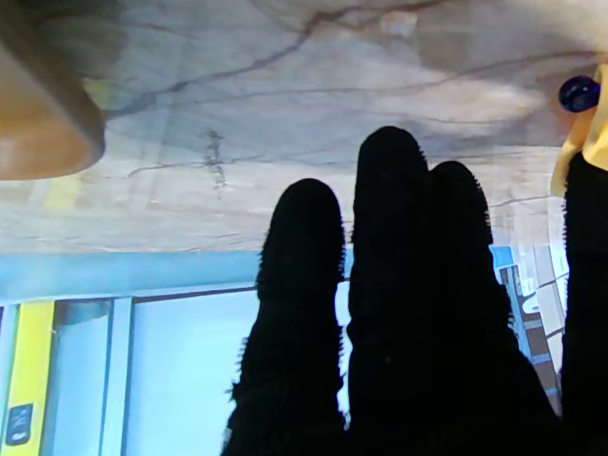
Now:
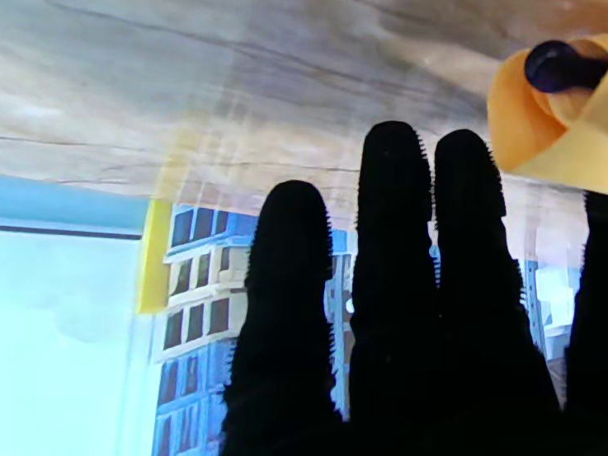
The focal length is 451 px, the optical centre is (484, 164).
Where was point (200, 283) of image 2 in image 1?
hidden
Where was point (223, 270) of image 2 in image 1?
hidden
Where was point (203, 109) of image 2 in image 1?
hidden
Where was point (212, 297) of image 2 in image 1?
hidden
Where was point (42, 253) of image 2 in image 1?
hidden
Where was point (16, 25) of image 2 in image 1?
[288, 178]
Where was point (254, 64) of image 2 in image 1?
hidden
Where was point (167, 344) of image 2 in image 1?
hidden
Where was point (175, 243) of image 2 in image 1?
hidden
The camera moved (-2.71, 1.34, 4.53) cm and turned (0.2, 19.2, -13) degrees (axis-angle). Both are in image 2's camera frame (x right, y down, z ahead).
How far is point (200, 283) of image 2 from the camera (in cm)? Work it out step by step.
Same point in image 1: hidden, so can't triangulate
Estimated depth ≈ 27.6 cm
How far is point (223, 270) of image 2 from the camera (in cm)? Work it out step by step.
Same point in image 1: hidden, so can't triangulate
Estimated depth ≈ 28.8 cm
